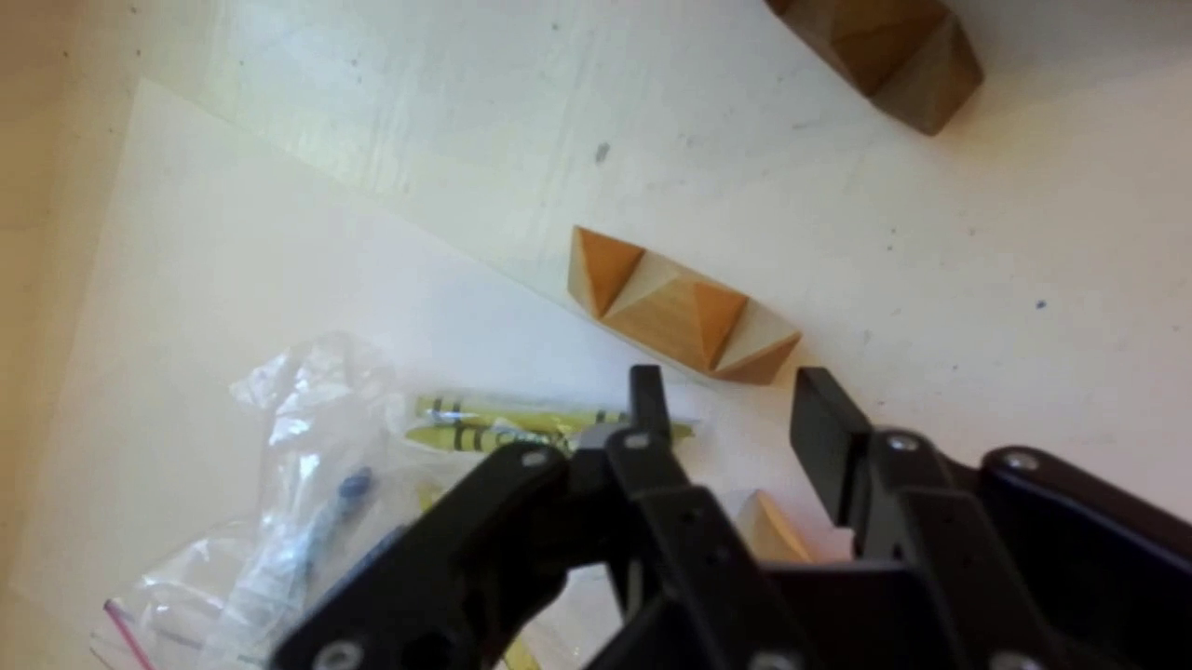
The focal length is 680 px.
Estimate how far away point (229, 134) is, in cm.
22.2
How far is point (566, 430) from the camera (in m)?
0.198
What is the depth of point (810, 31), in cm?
16.3
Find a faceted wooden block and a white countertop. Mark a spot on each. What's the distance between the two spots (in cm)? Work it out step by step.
Faceted wooden block: pixel (684, 312), depth ≈ 17.4 cm
White countertop: pixel (932, 298), depth ≈ 17.7 cm
Difference across the image ≈ 6.5 cm
Depth difference = 17.7 − 17.4 = 0.3 cm
Distance = √(difference across the image² + depth difference²) = √(6.5² + 0.3²) = 6.5 cm
